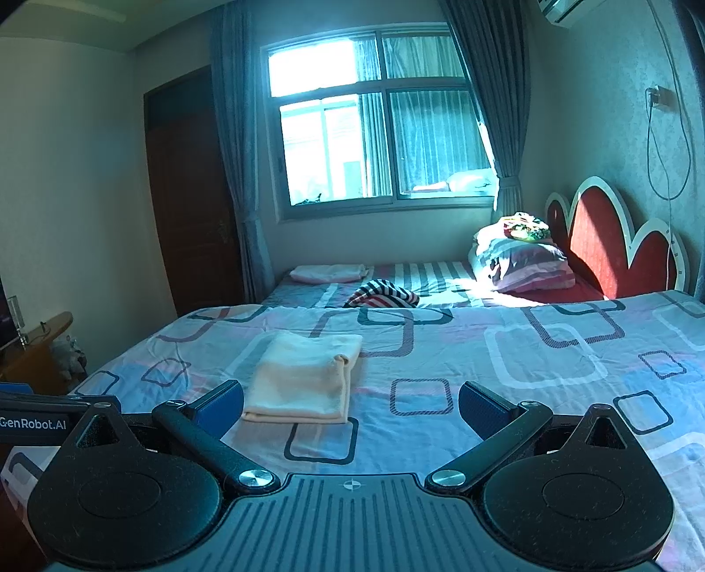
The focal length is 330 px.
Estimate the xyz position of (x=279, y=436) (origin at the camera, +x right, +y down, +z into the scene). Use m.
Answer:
(-0.116, 0.211, 0.483)

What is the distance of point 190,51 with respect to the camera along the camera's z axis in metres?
1.935

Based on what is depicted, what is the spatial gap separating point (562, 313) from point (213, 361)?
2.992 ft

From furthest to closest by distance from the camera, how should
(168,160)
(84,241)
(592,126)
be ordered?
1. (168,160)
2. (84,241)
3. (592,126)

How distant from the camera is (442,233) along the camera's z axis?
229.3 centimetres

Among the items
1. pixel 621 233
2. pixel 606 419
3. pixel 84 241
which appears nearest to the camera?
pixel 606 419

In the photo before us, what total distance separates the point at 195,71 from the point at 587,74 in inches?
112.61

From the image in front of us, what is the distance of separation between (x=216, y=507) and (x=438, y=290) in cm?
180.1

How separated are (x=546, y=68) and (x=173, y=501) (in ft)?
9.004

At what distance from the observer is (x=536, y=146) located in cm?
190.7

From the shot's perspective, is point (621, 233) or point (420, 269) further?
point (420, 269)

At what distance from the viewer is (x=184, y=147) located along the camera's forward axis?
2.253 meters

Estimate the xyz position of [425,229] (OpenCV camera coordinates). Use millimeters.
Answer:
(529, -537, 2301)

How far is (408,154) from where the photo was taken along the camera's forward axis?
7.311ft

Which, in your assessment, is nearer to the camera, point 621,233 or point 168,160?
point 621,233

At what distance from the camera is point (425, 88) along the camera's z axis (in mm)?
1986

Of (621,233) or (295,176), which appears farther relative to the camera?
(295,176)

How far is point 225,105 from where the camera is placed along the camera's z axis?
77.97 inches

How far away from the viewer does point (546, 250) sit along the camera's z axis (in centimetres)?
153.4

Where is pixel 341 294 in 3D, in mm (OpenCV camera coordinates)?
(-63, -53, 1901)

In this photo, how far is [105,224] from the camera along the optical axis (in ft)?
6.696

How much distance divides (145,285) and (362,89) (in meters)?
2.427

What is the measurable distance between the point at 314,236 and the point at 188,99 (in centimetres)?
164.7
